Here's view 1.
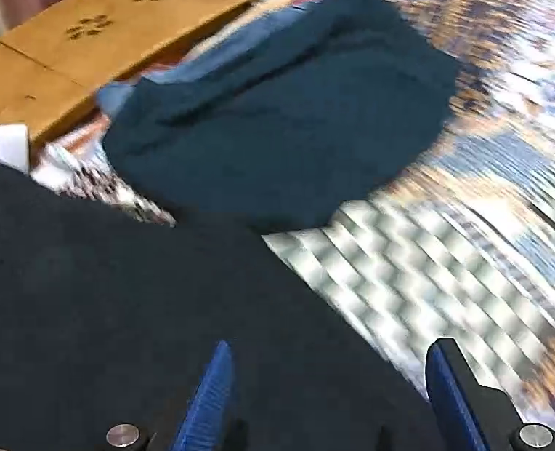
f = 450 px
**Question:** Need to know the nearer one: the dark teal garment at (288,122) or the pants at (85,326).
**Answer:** pants

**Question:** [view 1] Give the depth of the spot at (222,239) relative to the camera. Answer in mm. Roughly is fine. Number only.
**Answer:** 251

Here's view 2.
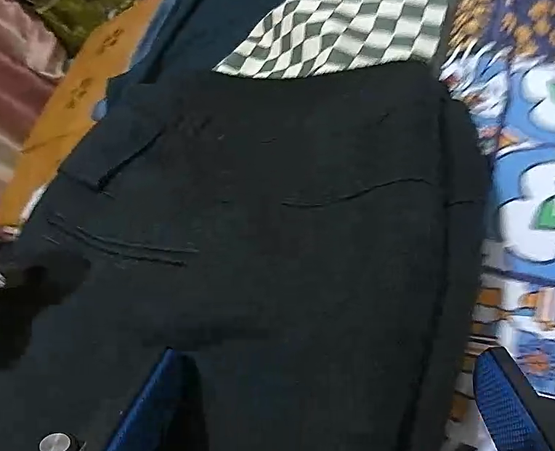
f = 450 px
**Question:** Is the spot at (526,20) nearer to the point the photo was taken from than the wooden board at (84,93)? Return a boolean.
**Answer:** true

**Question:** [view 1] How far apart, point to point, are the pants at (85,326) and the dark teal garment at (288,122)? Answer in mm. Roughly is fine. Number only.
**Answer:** 255

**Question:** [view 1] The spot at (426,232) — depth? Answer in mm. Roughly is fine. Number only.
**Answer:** 262

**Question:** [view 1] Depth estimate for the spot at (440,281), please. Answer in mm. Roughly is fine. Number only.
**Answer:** 245

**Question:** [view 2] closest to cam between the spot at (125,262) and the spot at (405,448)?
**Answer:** spot at (405,448)

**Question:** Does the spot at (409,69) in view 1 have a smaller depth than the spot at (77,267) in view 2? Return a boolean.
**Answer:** false

